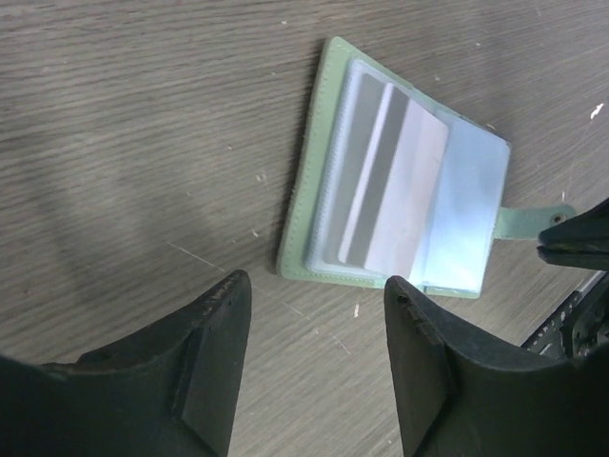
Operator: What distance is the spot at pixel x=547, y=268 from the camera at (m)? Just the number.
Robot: 0.327
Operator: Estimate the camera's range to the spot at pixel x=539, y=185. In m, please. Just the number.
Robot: 0.302
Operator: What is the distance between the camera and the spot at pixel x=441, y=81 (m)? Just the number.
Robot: 0.224
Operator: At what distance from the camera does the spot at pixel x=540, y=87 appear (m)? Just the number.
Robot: 0.286
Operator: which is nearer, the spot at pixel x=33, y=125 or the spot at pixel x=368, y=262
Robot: spot at pixel x=33, y=125
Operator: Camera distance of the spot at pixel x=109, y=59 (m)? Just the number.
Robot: 0.132
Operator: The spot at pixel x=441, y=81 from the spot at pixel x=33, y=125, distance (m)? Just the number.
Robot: 0.192
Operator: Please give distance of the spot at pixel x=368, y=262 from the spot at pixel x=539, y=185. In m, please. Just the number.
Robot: 0.190
